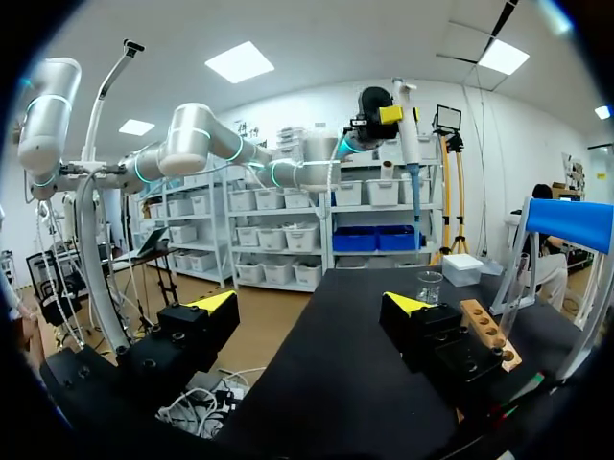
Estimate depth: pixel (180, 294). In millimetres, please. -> About 2081 mm.
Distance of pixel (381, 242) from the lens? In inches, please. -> About 69.3 in.
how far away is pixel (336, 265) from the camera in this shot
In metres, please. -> About 2.146 m.
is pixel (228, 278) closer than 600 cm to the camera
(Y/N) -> Y.
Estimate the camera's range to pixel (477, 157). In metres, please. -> About 1.832 m.
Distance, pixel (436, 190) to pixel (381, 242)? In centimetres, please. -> About 98.1 cm.
